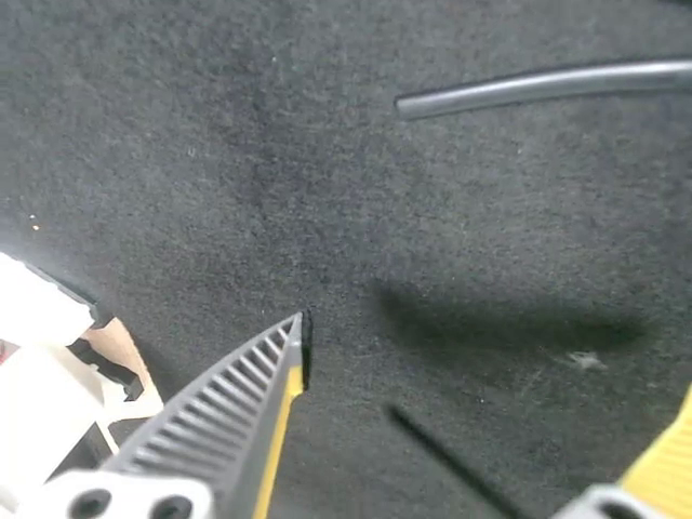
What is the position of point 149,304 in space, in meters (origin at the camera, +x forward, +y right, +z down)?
(0.191, -0.071, 0.020)

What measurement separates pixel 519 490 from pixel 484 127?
141 mm

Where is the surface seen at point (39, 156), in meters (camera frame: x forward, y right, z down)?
(0.163, -0.097, -0.032)

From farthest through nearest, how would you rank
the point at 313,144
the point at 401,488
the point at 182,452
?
1. the point at 401,488
2. the point at 313,144
3. the point at 182,452

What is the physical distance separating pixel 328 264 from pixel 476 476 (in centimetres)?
10.5

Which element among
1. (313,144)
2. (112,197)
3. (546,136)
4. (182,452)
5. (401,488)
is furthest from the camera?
(401,488)

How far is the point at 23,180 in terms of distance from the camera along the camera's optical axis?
17.3cm

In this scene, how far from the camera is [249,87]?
4.86 inches

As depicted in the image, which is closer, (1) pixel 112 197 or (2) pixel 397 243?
(2) pixel 397 243

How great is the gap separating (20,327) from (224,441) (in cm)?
17.2

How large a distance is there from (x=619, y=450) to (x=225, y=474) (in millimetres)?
132

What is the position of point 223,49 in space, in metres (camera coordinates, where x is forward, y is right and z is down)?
(0.120, -0.027, -0.049)

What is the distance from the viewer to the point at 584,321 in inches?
5.14

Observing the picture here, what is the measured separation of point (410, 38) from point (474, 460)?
147 mm

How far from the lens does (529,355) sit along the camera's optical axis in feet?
0.470

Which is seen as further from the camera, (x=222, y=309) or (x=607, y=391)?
(x=222, y=309)

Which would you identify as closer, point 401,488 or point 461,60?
point 461,60

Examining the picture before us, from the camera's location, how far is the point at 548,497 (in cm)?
17.9

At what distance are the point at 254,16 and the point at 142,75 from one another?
3.9 centimetres

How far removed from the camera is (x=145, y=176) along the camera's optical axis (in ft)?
0.502

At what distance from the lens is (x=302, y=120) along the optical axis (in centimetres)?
12.4

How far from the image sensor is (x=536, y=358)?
0.143m

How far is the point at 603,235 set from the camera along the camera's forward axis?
115mm
